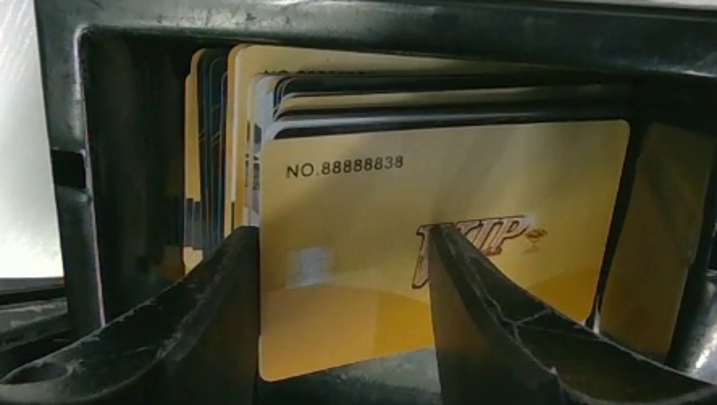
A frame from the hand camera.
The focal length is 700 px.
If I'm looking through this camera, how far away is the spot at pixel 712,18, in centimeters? Maybe 10.6 cm.
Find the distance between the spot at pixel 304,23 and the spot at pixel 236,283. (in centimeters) Around 4.3 cm, point to point.
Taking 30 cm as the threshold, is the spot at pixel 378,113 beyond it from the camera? No.
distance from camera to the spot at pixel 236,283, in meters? 0.112 m.
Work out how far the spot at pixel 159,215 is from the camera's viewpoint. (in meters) Around 0.150 m.
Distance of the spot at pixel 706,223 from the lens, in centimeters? Approximately 12.0 cm.
